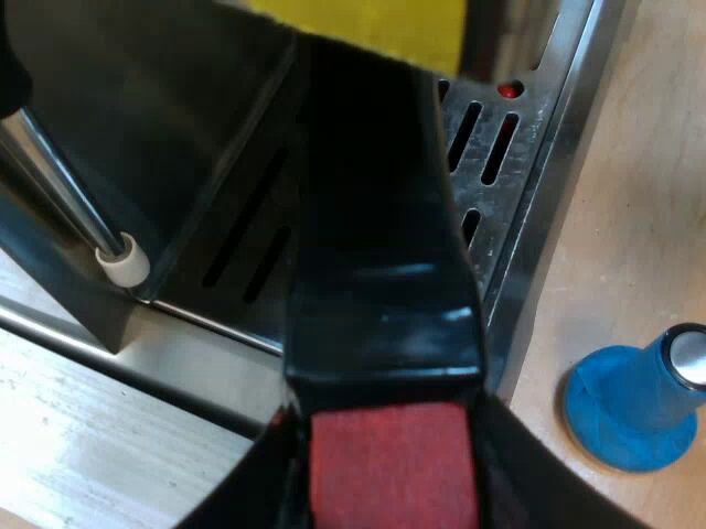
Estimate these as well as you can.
Question: The spot at <54, 396> or the spot at <503, 444>, which one's closer? Reply in plain English.
Answer: In the depth comparison of the spot at <503, 444> and the spot at <54, 396>, the closer one is the spot at <503, 444>.

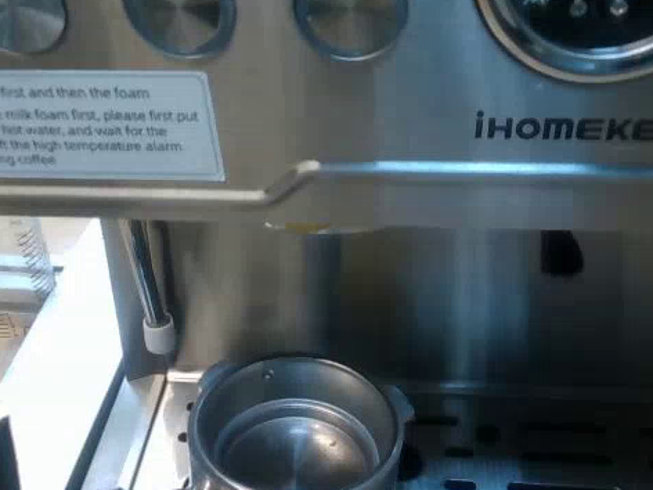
Question: The spot at <277, 79> or the spot at <191, 388>, which one's closer? Reply in plain English.
Answer: In the depth comparison of the spot at <191, 388> and the spot at <277, 79>, the closer one is the spot at <277, 79>.

